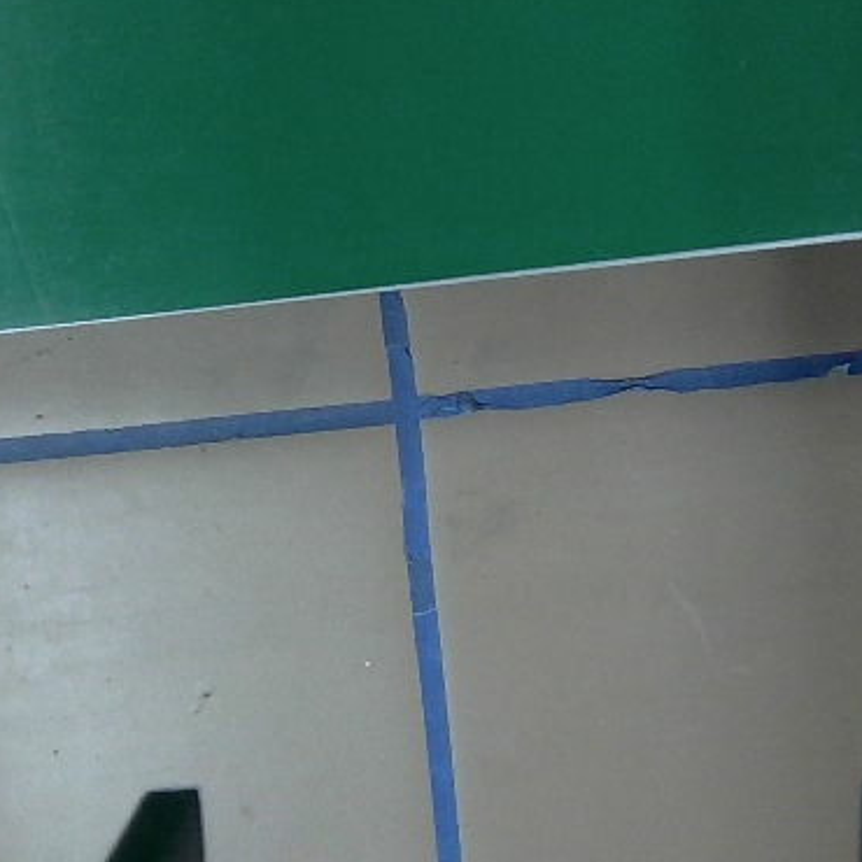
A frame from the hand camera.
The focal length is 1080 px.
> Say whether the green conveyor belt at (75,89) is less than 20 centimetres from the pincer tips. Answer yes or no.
no
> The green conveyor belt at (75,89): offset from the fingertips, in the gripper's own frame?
13.4 centimetres to the left; 14.2 centimetres up; 21.3 centimetres forward
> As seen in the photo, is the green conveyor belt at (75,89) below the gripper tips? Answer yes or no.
no
